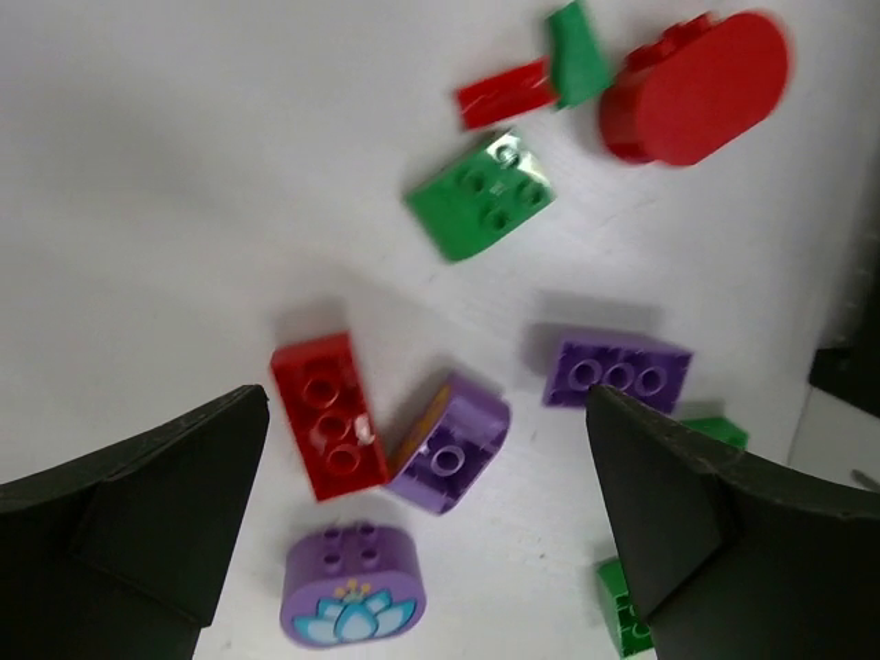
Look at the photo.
Projected onto the approach axis, the distance from the fingertips to the green brick at [490, 191] comes to 3in.
Relative to the end effector, the green brick at [490, 191] falls on the right.
